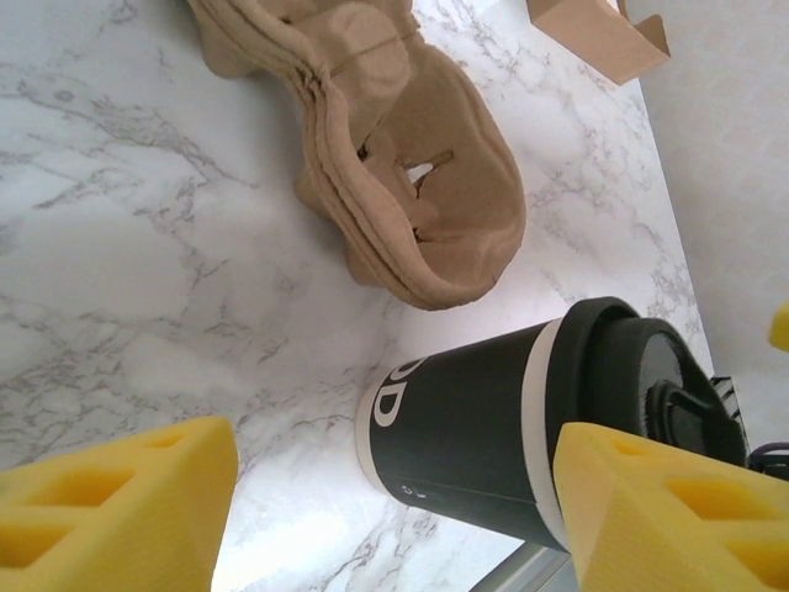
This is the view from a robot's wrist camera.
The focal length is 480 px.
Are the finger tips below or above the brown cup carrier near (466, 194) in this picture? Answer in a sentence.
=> The finger tips appear below the brown cup carrier near (466, 194) in the picture.
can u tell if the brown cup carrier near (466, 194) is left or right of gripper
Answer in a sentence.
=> The side of the gripper that the brown cup carrier near (466, 194) is on is the right.
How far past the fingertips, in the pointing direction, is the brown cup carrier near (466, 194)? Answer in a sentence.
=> The forward offset of the brown cup carrier near (466, 194) from the gripper's fingertips along the gripper's axis is 170 millimetres.
